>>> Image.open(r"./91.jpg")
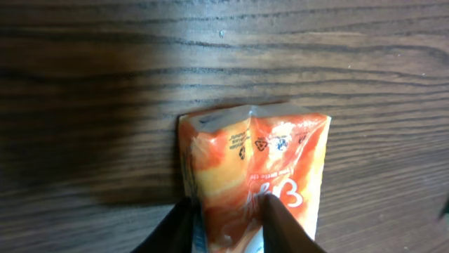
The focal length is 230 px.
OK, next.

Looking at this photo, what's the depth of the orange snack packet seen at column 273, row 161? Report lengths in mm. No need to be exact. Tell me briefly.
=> 80 mm from the camera.
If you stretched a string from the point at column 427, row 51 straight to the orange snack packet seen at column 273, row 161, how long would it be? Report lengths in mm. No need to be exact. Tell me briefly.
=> Best guess: 118 mm.
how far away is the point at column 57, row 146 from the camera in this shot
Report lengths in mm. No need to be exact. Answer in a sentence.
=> The camera is 78 mm from the point at column 57, row 146.
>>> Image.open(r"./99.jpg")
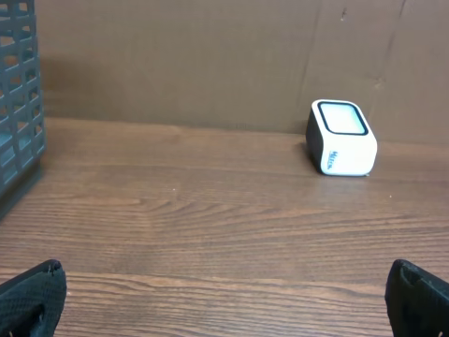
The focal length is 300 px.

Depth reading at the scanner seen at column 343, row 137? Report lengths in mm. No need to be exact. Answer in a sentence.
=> The camera is 471 mm from the scanner seen at column 343, row 137.
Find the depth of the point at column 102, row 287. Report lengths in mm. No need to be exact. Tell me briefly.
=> Around 278 mm.
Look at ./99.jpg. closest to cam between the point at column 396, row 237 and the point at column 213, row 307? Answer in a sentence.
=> The point at column 213, row 307 is closer.
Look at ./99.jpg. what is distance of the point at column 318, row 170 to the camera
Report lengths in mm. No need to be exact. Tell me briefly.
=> Maybe 506 mm.
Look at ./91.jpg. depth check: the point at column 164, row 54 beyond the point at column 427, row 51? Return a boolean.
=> false
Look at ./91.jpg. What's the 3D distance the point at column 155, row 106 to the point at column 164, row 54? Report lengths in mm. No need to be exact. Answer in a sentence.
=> It comes to 19 mm.
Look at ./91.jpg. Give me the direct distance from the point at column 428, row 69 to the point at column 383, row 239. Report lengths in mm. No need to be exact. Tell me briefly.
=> Roughly 124 mm in a straight line.
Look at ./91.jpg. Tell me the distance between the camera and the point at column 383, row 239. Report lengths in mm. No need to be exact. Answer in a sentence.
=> The point at column 383, row 239 sits about 170 mm away.
